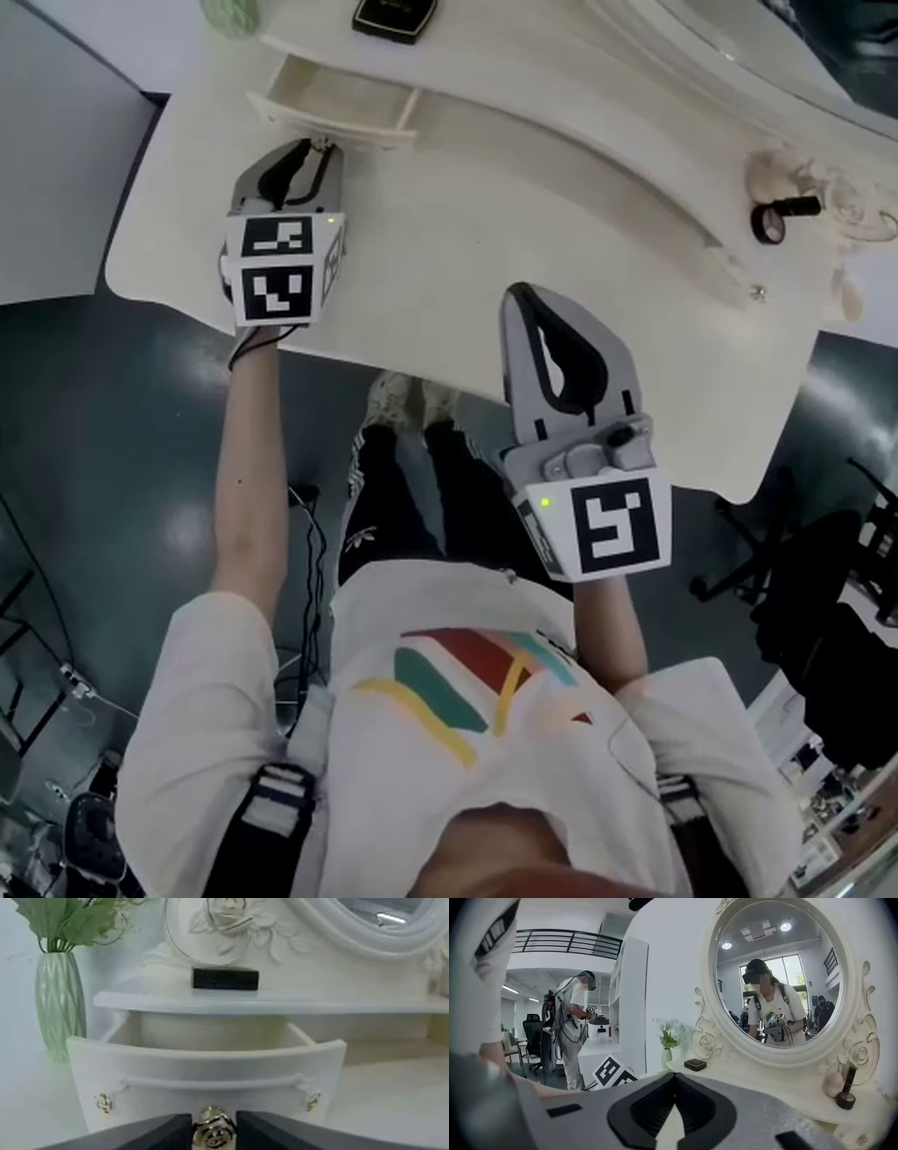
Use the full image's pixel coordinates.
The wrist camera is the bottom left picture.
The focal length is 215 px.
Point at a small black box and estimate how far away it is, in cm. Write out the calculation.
Location: (224, 977)
Edge pixels: (191, 980), (258, 980)
Size in pixels = 258 - 191 = 67 px
Physical size ≈ 6.4 cm
Depth = focal length × physical size / size in pixels = 215 × 6.4 / 67 = 20.5 cm
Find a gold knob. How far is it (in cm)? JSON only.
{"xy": [212, 1131], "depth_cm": 9.9}
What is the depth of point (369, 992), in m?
0.31
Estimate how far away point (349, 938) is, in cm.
27.5
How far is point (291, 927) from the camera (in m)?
0.28
